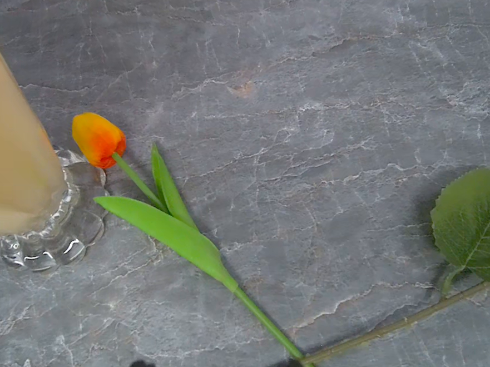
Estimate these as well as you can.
Give me the depth of the orange tulip. Report lengths in inches. -> 10.7
I'd like to know the width of the orange tulip. Report lengths in inches. -> 1.6
